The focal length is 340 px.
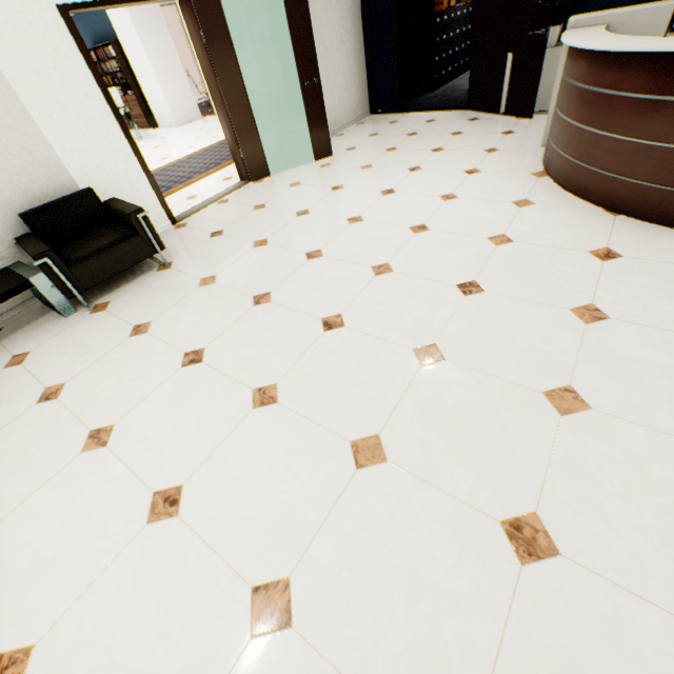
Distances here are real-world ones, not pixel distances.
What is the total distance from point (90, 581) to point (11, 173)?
3626mm

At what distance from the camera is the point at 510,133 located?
16.0 feet

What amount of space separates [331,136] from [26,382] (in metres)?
6.13

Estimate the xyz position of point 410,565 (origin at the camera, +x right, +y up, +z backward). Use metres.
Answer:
(0.29, -0.92, -1.35)

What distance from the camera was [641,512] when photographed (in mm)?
1350

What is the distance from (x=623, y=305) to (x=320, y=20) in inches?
249

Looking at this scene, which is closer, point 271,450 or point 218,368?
point 271,450

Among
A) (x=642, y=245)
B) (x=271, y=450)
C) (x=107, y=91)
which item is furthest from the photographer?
(x=107, y=91)

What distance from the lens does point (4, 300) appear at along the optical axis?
281 centimetres

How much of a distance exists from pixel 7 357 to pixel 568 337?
170 inches

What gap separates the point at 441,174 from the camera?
421 centimetres

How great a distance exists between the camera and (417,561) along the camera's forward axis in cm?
136

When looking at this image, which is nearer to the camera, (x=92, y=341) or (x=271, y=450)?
(x=271, y=450)

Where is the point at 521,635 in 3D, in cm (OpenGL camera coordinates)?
(63, -102, -116)

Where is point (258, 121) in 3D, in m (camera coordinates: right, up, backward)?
(-1.18, 3.25, -5.09)

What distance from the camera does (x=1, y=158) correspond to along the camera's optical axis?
3.05 meters

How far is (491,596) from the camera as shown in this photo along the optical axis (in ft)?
4.07

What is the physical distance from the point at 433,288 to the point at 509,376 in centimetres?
95

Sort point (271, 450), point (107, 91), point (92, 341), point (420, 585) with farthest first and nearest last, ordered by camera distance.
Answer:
point (107, 91), point (92, 341), point (271, 450), point (420, 585)

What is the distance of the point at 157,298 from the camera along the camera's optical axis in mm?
3189

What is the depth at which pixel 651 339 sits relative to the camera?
1931 mm

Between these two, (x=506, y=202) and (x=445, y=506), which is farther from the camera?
(x=506, y=202)

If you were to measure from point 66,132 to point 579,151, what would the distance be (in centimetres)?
493
